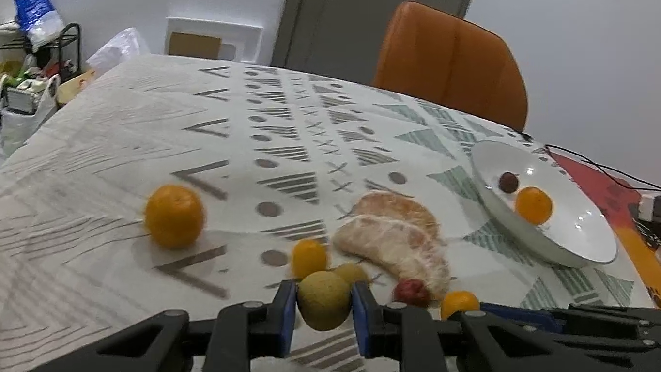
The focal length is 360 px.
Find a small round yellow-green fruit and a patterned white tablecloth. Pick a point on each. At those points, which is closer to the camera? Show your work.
Small round yellow-green fruit: at (323, 300), depth ~ 13.4 cm
Patterned white tablecloth: at (102, 191), depth ~ 22.5 cm
Comparison: 13.4 < 22.5
Answer: small round yellow-green fruit
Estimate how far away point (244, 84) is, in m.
0.440
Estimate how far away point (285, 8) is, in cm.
150.1
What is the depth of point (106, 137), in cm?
27.4
